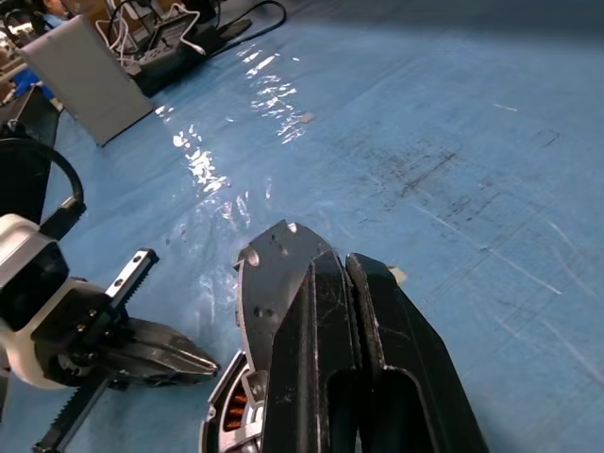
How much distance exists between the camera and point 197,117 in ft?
1.867

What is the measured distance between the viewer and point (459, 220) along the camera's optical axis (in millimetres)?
241

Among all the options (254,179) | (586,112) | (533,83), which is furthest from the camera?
(254,179)

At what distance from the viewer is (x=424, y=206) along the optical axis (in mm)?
263

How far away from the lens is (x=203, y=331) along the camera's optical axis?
0.262m

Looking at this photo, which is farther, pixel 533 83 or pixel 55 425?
pixel 533 83

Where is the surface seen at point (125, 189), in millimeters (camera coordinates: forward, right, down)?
(501, -233, -52)

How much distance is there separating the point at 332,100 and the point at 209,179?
16.9 cm

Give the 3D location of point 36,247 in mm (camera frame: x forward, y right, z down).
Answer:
(188, -134, 10)

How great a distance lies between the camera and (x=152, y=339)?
0.212 m

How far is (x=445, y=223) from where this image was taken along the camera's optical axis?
0.244 meters

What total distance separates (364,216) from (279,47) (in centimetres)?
46.5

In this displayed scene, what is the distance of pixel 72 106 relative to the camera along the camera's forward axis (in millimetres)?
607

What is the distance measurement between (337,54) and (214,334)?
1.398 ft

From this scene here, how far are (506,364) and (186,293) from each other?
0.740 ft

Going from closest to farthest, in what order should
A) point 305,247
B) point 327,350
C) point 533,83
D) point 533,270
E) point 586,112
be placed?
point 327,350
point 305,247
point 533,270
point 586,112
point 533,83

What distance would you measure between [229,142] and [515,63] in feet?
1.035

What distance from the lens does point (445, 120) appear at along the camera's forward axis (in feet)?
1.055

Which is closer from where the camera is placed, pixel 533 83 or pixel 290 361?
pixel 290 361

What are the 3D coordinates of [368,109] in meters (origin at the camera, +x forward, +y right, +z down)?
(0.388, 0.073, -0.124)

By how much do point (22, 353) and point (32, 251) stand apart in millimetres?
59

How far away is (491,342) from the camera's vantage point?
0.183 meters
